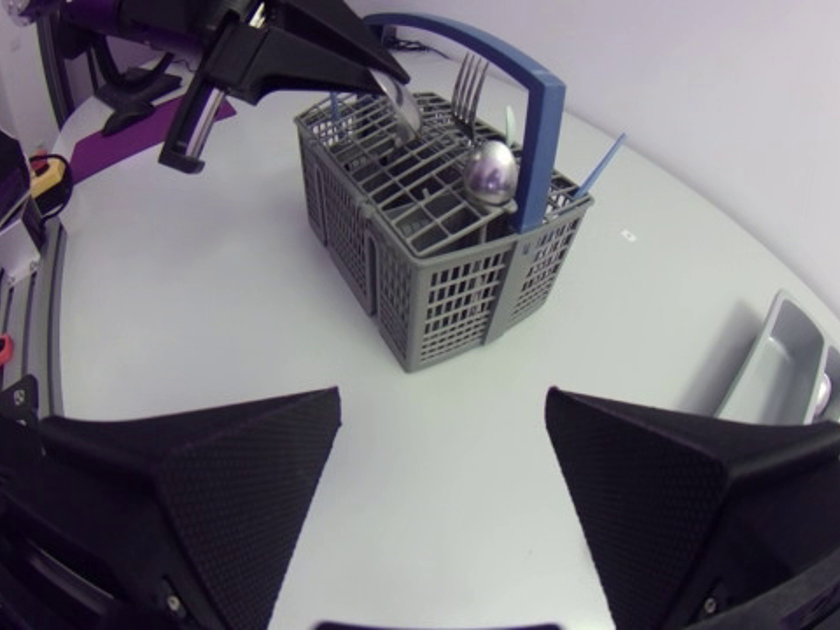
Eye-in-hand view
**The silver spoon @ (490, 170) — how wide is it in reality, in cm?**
Around 2.8 cm

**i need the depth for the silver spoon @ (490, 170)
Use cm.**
Around 19.6 cm

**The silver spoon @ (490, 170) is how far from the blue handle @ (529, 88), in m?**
Around 0.048 m

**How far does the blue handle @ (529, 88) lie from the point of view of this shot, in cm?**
Around 17.5 cm

